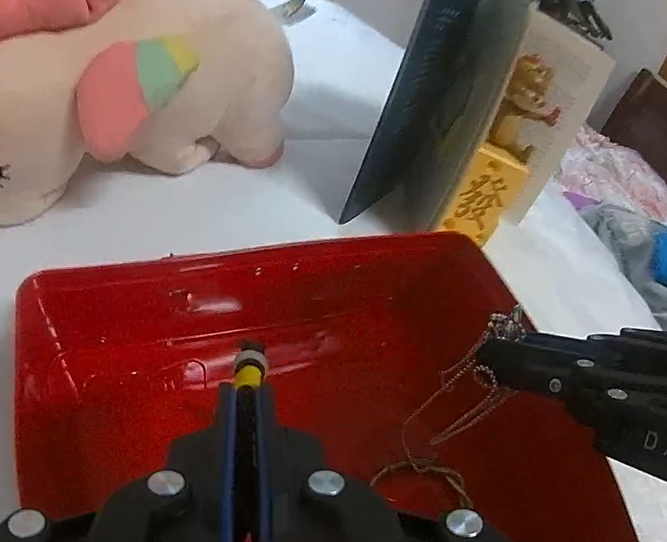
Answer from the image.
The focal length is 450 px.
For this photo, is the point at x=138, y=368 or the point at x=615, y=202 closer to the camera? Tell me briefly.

That would be the point at x=138, y=368.

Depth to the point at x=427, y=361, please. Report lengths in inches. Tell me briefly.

Close to 11.0 inches.

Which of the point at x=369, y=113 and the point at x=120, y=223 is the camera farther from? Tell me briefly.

That's the point at x=369, y=113.

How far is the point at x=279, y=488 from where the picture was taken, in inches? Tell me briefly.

Around 3.0 inches.

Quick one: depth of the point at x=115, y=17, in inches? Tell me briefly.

It's roughly 8.4 inches from the lens.

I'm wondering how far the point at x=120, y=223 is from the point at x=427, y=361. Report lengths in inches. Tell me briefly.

About 8.8 inches apart.

